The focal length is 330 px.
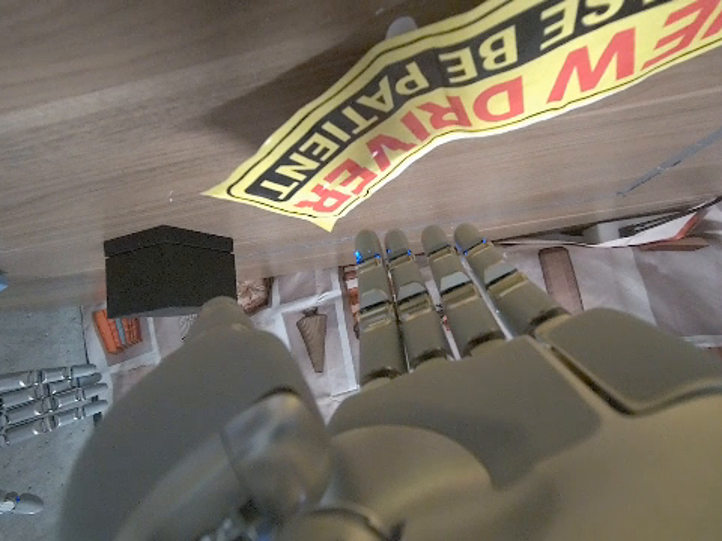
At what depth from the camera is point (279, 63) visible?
0.466 feet

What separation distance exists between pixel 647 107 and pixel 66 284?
786mm

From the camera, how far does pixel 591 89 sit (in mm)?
159

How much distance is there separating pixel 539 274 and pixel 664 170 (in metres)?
0.297

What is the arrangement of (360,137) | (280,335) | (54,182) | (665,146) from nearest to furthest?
(360,137), (54,182), (665,146), (280,335)

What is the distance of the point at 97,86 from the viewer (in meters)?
0.149

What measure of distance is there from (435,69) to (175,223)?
0.946ft

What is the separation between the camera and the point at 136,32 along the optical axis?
0.407 ft

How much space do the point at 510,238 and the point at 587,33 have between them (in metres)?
0.551

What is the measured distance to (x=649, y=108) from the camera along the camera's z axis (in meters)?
0.201

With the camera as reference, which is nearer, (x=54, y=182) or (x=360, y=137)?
(x=360, y=137)

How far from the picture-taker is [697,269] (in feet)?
1.778

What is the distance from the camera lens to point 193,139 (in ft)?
0.634

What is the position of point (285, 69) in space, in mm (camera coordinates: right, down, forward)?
(-31, -77, 146)

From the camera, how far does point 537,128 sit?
0.214 meters

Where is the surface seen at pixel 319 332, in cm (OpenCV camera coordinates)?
(-8.9, 12.9, 75.2)

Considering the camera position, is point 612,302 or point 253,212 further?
point 612,302

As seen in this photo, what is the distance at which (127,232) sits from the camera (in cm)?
34.9

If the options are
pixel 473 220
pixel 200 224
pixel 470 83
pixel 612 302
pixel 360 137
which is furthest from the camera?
pixel 612 302

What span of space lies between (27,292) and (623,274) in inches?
40.73

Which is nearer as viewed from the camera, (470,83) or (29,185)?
(470,83)

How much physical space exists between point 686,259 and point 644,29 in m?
0.631

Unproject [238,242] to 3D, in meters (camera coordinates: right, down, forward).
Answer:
(-0.153, -0.032, 0.441)
